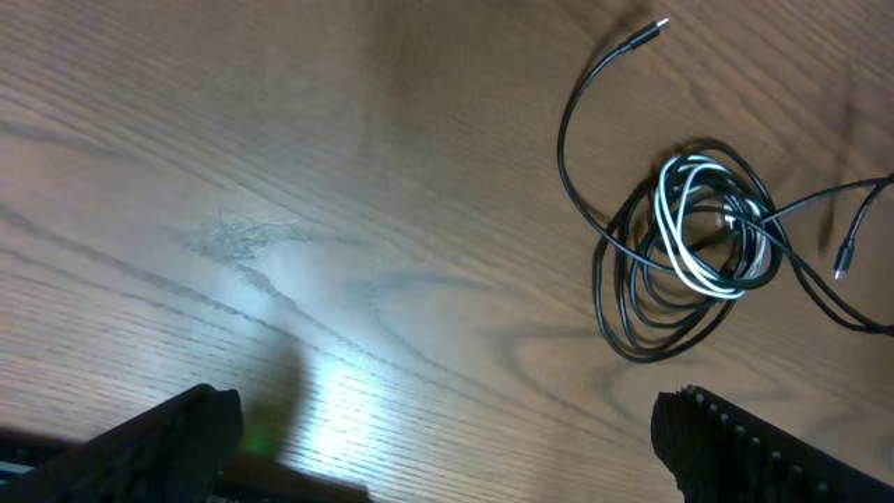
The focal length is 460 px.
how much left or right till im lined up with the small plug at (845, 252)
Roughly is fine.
13 inches right
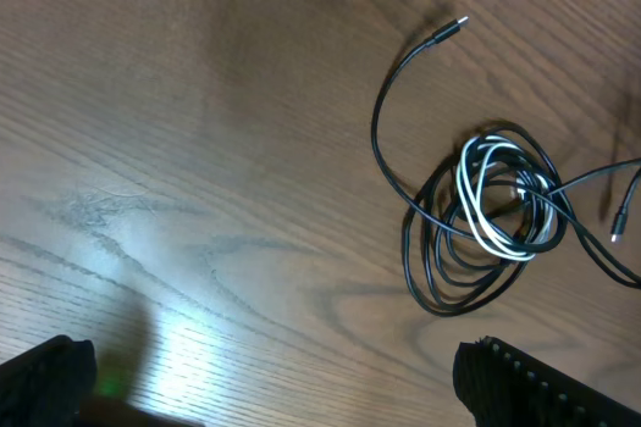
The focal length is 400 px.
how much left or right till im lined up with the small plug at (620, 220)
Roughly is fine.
13 inches right
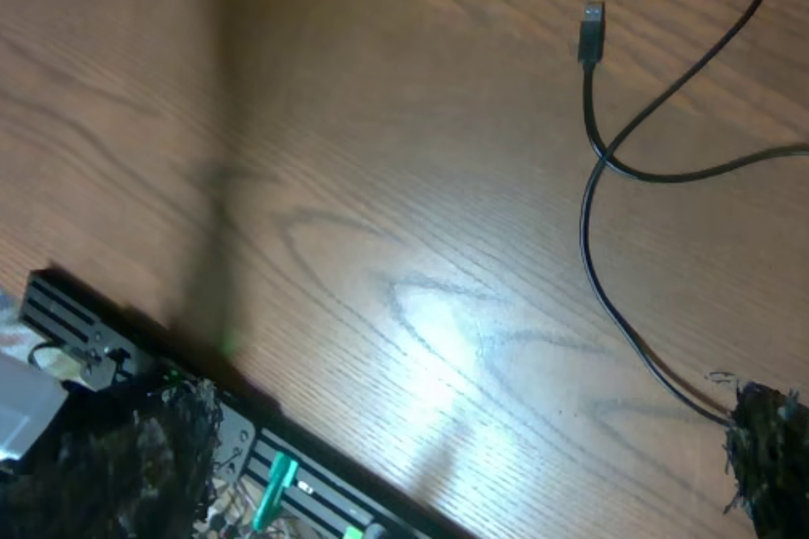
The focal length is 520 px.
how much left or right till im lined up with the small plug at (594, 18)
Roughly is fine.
4 inches right
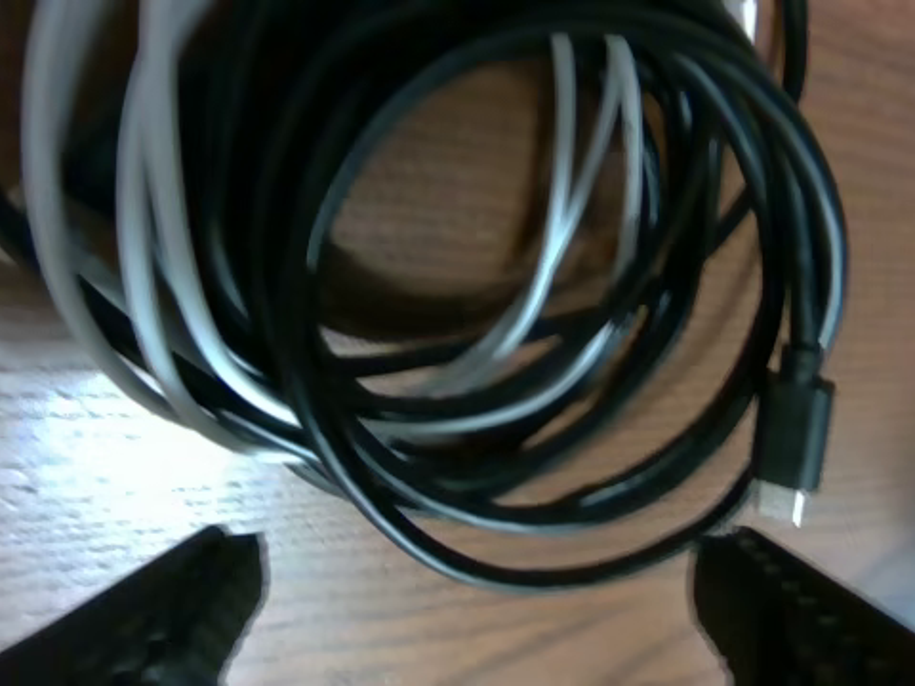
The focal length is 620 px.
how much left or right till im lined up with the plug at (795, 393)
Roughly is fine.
2 inches right
